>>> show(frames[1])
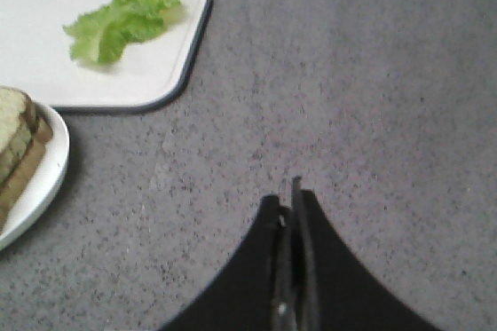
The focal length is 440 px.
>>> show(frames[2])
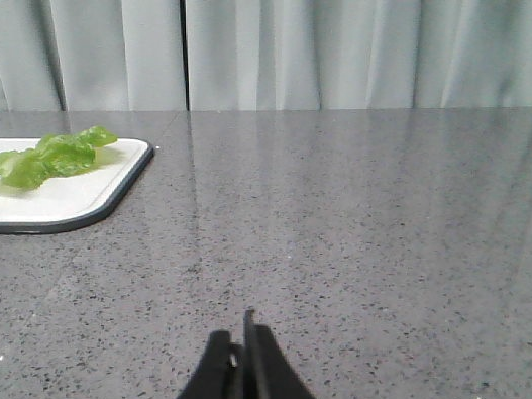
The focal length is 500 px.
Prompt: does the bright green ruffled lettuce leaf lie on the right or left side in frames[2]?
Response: left

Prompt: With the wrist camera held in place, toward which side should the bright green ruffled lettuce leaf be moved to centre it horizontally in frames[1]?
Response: right

